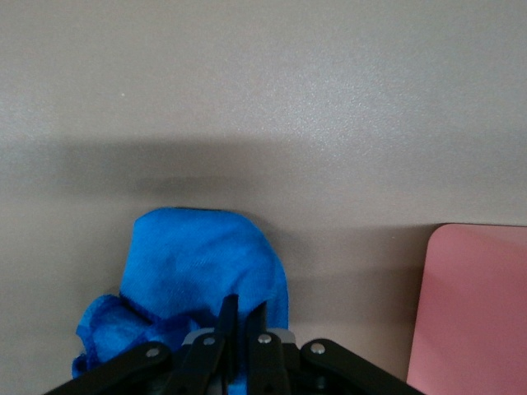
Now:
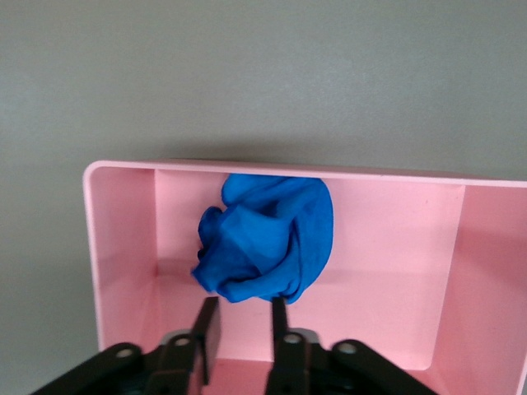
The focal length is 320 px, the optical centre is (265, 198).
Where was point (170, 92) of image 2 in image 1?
[478, 114]
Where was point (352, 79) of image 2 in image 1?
out of view
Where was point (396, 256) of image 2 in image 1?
out of view
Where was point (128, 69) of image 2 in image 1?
[412, 72]
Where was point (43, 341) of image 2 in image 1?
out of view
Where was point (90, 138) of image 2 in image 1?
[322, 191]
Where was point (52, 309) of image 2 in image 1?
out of view
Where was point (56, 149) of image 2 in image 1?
[254, 209]
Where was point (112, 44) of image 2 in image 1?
[390, 25]
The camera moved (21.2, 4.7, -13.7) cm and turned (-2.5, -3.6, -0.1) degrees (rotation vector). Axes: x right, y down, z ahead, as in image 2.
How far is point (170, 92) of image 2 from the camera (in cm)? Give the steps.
Same point in image 1: (478, 114)
Lens distortion: small
Without the rotation = (478, 114) rotated by (2.5, 3.6, 0.1) degrees = (512, 95)
Disparity in x = 512 - 170 = 342 px
Pixels from centre = 512 - 265 = 247 px
Depth = (focal length × move right - pixels from centre × move ahead) / disparity = (320 × 21.2 - 247 × (-13.7)) / 342 = (6784 - (-3383.9)) / 342 = 10167.9 / 342 = 29.7 cm
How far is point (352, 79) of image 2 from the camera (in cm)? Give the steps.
Same point in image 1: out of view, so can't triangulate
Depth ≈ 28.7 cm
